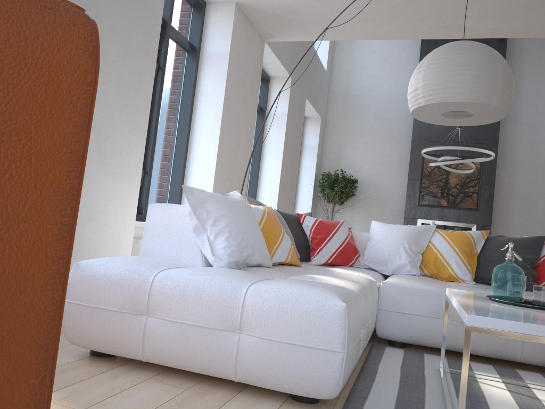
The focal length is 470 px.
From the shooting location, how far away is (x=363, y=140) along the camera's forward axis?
9.50 m

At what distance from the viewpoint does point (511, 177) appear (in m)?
8.64

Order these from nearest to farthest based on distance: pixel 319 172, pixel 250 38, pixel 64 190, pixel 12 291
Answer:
pixel 12 291 → pixel 64 190 → pixel 250 38 → pixel 319 172

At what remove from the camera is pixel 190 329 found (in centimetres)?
187

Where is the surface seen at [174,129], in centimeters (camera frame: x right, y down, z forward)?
(-102, -78, 490)

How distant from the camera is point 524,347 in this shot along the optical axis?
271cm

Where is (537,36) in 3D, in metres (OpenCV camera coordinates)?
(2.79, -1.77, 4.97)

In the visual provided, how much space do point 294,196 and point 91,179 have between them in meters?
5.08

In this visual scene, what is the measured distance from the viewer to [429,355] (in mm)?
2819

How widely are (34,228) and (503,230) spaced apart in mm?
9358

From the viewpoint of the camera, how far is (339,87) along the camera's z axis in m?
9.75

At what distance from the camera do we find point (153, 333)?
192cm

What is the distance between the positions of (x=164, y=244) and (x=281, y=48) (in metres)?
4.75

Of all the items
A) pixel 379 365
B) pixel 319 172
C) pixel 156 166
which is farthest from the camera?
pixel 319 172

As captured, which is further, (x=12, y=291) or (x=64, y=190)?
(x=64, y=190)

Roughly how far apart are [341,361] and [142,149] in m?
2.46

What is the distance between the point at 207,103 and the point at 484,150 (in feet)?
12.7

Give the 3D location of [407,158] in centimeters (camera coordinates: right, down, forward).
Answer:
(264, -90, 921)

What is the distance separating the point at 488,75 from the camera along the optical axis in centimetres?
256

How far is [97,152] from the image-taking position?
309cm

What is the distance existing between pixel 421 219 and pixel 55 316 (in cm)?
887

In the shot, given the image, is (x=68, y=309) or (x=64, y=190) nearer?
(x=64, y=190)

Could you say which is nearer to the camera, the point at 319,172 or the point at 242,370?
the point at 242,370
